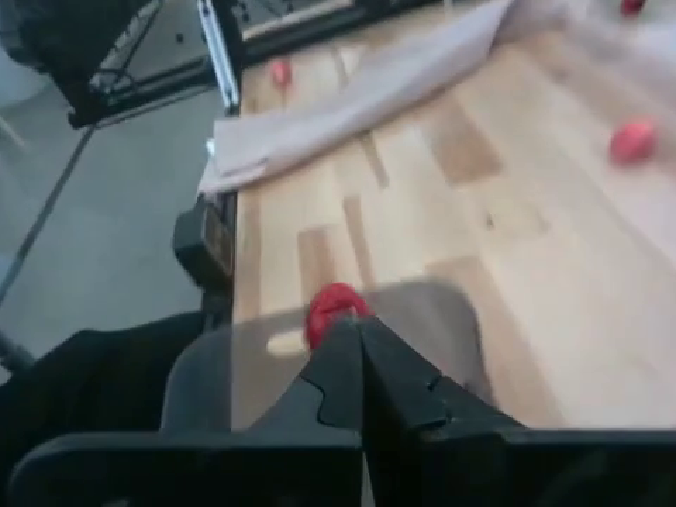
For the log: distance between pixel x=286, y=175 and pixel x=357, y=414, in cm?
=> 39.1 centimeters
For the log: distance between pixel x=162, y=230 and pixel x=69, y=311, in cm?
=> 48.7 centimeters
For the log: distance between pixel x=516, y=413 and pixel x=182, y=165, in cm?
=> 231.0 centimeters
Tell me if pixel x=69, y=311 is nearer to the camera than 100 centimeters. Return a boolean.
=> false
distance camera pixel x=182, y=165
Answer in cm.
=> 229.7 centimeters
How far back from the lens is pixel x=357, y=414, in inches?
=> 2.5 inches
